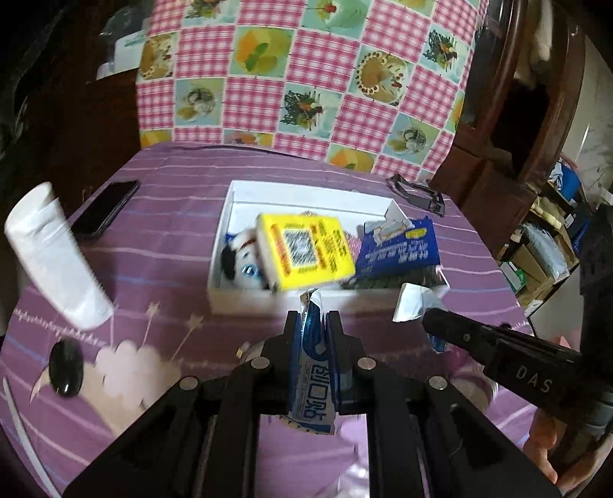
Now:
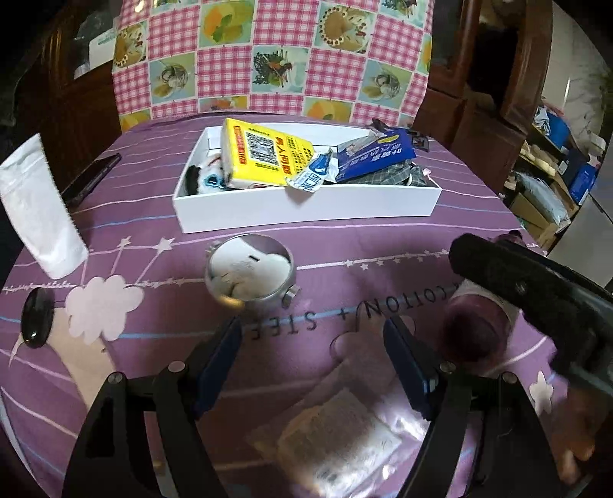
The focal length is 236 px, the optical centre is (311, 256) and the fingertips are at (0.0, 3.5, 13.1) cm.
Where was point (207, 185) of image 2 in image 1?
[243, 274]
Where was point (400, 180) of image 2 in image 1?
[417, 279]
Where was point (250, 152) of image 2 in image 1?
[292, 258]
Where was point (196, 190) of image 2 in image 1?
[232, 278]
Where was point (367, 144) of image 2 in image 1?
[395, 233]
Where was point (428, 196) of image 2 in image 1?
[439, 292]
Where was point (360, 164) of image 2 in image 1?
[387, 262]
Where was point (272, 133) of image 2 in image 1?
[306, 220]
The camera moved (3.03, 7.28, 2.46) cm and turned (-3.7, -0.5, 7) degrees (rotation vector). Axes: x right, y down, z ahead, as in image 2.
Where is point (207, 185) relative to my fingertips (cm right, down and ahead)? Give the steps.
Match in image 1: (243, 274)
Lens distortion: too large to triangulate
Depth ~ 18.9 cm
Right of the camera ~ -9.3 cm
Down from the camera ~ -6.3 cm
From the fingertips = (right, down, depth) - fingertips = (-9.3, -6.3, 18.9) - (0.0, 3.5, 13.1) = (-9.3, -9.8, 5.8) cm
If I closed now, would that point be between the fingertips? no
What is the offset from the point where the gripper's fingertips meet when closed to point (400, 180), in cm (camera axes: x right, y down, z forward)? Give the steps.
Match in image 1: (417, 279)
Lens distortion: too large to triangulate
Depth ~ 20.8 cm
Right of the camera ~ 8.6 cm
Down from the camera ~ -7.4 cm
From the fingertips = (right, down, depth) - fingertips = (8.6, -7.4, 20.8) - (0.0, 3.5, 13.1) = (8.6, -10.9, 7.7) cm
If I closed now, would that point be between the fingertips? no
